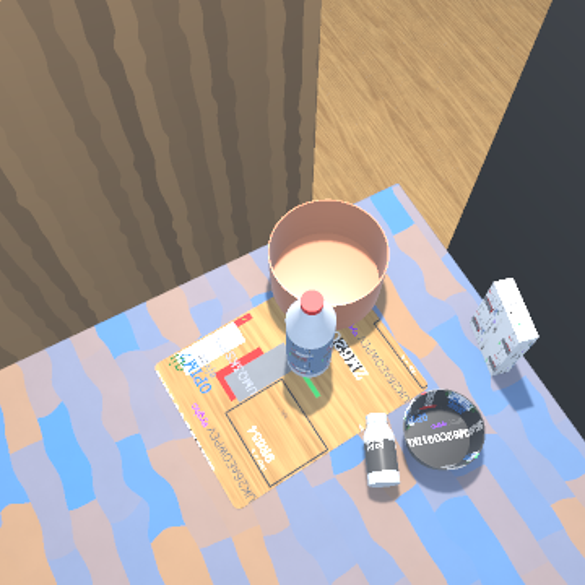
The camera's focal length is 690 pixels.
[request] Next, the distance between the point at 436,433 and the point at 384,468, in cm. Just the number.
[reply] 11.2
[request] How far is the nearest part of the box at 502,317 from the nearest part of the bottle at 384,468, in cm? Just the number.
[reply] 17.9
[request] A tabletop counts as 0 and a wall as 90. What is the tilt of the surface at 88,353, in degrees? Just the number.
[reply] 0
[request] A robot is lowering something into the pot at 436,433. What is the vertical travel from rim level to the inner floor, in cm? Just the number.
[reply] 4.8
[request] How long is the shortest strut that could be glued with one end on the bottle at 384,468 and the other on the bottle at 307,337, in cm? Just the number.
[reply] 9.5
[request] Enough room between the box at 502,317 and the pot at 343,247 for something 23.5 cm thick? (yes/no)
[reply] No.
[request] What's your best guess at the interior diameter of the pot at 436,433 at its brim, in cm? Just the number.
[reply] 11.1
